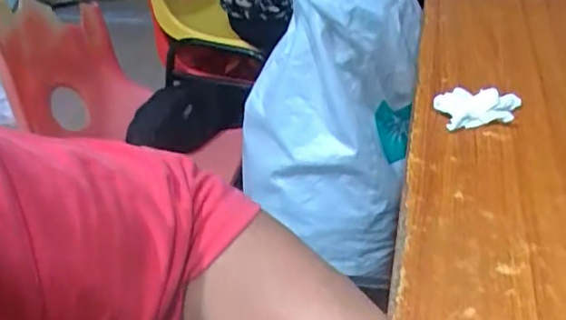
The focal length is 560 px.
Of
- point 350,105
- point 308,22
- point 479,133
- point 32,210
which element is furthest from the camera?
point 350,105

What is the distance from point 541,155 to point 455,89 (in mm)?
107

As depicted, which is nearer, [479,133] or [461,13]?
[479,133]

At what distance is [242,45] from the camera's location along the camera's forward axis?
45.33 inches

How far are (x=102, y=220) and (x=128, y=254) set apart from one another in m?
0.02

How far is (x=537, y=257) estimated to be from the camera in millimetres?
381

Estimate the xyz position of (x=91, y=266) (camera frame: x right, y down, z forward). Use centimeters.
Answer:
(-8.5, 4.7, 24.8)

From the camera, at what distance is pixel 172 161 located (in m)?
0.31

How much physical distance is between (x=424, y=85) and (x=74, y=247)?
1.360 ft

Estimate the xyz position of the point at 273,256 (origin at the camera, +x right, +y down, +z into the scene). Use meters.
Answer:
(-0.005, 0.052, 0.300)

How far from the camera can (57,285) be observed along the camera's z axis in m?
0.23

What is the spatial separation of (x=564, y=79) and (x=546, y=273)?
0.28 m

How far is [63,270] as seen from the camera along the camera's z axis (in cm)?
23.5

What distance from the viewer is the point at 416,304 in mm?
353

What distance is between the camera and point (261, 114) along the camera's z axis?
0.84m

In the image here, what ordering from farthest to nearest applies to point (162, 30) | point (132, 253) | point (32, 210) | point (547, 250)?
point (162, 30), point (547, 250), point (132, 253), point (32, 210)

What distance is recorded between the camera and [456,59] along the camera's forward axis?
0.61 meters

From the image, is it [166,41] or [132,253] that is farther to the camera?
[166,41]

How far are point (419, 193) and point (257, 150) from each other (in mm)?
456

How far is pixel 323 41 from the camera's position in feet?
2.47

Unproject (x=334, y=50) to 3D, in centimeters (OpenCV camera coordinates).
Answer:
(7.0, -14.8, 75.7)

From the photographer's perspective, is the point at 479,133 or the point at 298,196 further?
the point at 298,196

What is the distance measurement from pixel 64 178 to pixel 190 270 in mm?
81
